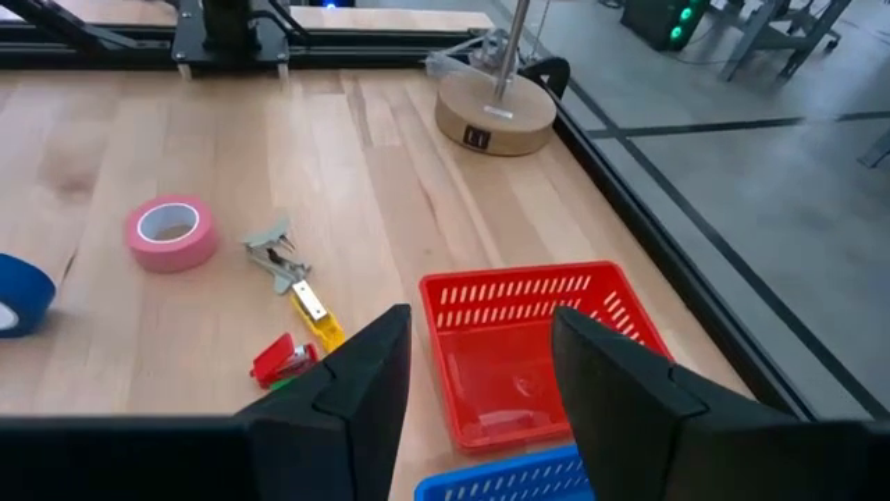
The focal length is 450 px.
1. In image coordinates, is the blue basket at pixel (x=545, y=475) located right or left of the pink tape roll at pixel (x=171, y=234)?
right
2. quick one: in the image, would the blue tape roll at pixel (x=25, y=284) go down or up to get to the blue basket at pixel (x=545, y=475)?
down
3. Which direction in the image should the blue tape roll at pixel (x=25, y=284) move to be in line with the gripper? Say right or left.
right
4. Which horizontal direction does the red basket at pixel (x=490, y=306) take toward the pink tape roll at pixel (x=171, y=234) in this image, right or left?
left
